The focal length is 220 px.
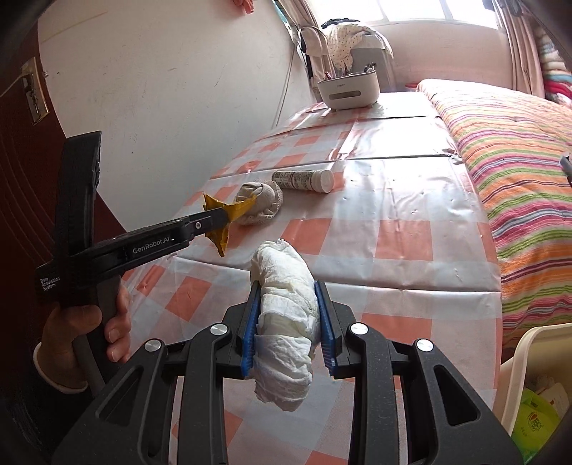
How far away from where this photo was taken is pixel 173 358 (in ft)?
0.203

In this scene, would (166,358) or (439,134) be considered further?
(439,134)

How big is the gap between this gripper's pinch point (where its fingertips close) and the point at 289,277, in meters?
0.027

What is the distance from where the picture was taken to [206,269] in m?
0.269

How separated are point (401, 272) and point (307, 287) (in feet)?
0.358

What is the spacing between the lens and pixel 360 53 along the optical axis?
1333mm

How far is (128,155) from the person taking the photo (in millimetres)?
494

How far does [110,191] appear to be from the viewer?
463mm

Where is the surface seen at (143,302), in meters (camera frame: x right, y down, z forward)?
(-0.211, 0.099, 0.262)

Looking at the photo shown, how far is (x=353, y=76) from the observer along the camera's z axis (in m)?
0.533

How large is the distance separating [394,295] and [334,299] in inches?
2.01

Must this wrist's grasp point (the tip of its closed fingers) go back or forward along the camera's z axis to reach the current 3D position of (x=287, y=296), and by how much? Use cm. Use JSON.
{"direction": "back", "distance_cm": 3.3}

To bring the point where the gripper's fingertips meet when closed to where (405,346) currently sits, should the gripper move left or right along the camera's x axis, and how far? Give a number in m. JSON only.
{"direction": "right", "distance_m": 0.045}

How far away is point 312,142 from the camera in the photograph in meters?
0.482

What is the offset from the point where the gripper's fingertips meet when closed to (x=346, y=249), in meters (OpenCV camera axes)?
(0.058, -0.022, 0.084)

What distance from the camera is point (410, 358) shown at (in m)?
0.061

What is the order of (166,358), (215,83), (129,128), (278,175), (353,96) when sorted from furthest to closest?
(215,83) → (353,96) → (129,128) → (278,175) → (166,358)

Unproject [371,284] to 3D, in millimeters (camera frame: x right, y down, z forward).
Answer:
(71, 42, 173)

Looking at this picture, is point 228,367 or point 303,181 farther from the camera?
point 303,181

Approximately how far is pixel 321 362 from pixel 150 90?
816mm

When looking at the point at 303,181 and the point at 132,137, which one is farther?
the point at 132,137

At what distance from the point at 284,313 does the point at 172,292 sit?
23.0cm

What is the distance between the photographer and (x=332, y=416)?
0.347ft

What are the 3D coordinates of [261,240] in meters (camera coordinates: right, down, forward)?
(-0.032, 0.007, 0.273)

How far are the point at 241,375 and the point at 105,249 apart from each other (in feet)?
0.329

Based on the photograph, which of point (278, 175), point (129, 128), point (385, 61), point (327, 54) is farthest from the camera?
point (385, 61)

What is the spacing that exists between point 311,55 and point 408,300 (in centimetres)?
166.3
